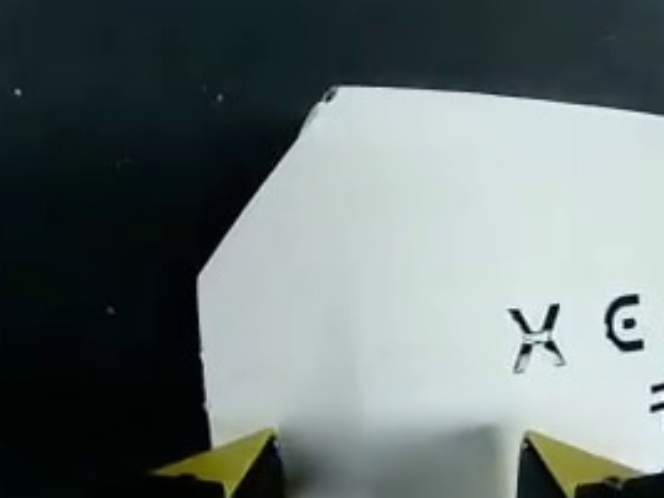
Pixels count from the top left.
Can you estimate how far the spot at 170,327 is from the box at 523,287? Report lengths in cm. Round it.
10

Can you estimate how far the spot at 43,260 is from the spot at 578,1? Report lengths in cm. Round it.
21

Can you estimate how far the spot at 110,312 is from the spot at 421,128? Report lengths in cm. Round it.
10

